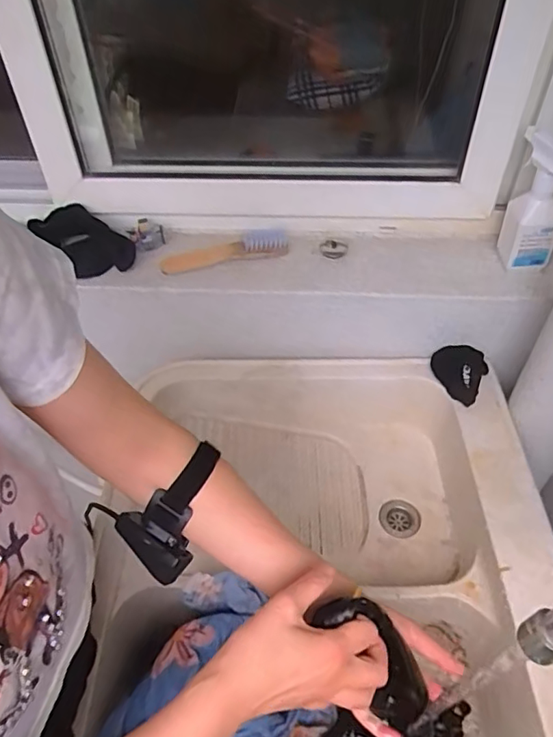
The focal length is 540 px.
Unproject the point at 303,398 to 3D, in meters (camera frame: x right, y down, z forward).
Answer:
(0.046, 0.050, 0.902)

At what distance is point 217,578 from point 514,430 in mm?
476

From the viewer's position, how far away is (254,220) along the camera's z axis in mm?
866

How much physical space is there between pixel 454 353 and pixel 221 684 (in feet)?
2.15

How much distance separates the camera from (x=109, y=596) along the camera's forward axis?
651mm

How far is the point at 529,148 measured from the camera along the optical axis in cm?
72.9

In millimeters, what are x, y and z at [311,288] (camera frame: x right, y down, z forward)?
(53, -121, 809)

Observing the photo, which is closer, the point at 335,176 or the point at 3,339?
the point at 3,339

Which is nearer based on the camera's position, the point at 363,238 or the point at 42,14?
the point at 42,14

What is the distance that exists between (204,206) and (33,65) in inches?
11.52

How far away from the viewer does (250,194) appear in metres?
0.83

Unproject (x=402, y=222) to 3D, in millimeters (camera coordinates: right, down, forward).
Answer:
(202, -236, 863)

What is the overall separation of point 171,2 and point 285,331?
4.459 ft

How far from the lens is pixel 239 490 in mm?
456

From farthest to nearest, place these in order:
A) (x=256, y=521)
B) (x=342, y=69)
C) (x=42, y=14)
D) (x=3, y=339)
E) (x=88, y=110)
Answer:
(x=342, y=69) → (x=88, y=110) → (x=42, y=14) → (x=256, y=521) → (x=3, y=339)

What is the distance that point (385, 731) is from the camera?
18.13 inches

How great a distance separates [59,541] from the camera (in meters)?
0.38

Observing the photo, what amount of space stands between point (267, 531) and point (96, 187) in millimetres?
641

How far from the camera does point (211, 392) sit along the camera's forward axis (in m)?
0.88

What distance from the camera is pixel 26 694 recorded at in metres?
0.33

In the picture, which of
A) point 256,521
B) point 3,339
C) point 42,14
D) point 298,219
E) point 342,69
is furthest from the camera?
point 342,69

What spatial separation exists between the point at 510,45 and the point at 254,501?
0.85 metres

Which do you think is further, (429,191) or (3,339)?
(429,191)
